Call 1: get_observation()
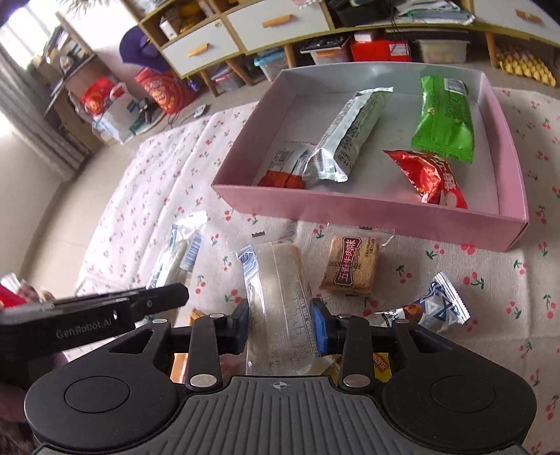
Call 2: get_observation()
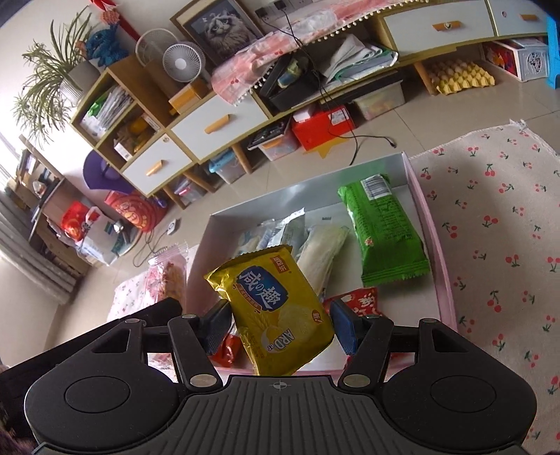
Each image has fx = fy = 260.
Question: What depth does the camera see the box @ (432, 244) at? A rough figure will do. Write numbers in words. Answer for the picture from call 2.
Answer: One hundred seventy-six millimetres.

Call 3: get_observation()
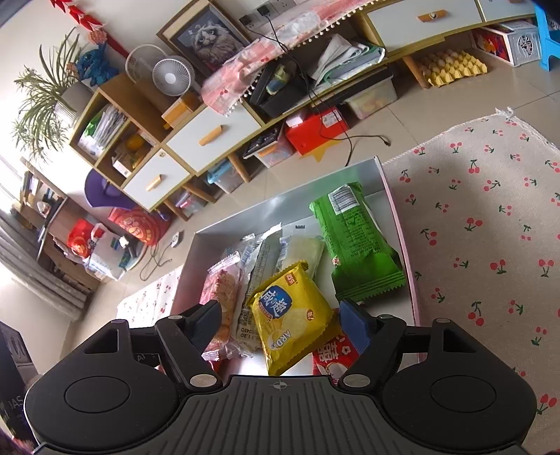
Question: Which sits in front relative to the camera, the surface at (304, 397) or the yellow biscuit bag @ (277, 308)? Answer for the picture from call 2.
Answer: The surface at (304, 397).

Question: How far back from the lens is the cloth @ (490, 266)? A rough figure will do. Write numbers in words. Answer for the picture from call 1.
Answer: One hundred forty-seven millimetres.

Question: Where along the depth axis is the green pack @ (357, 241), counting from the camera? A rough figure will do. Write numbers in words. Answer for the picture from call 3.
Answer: One hundred eighty-nine millimetres.

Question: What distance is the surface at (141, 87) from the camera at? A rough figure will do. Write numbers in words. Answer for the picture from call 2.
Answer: Eight hundred thirty-nine millimetres.

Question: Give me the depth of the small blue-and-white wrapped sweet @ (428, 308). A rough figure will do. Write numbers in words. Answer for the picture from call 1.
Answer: One hundred forty millimetres.

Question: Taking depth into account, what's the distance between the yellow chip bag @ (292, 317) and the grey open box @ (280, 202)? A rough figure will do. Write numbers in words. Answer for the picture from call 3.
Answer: One hundred sixty millimetres.

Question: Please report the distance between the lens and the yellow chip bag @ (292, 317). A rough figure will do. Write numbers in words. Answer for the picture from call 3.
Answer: One hundred fifty-five millimetres.

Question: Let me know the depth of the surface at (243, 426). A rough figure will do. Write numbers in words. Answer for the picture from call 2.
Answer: Forty-two millimetres.

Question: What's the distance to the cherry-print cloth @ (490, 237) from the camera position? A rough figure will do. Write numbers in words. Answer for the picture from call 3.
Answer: One hundred sixty millimetres.

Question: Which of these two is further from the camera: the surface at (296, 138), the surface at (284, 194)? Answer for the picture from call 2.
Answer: The surface at (296, 138).

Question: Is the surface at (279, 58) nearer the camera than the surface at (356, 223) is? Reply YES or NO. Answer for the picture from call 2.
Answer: NO.

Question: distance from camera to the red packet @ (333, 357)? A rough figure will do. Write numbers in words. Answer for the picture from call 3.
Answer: One hundred fifty-seven millimetres.

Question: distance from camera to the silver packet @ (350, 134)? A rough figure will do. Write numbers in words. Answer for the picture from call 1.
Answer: Two hundred nine millimetres.

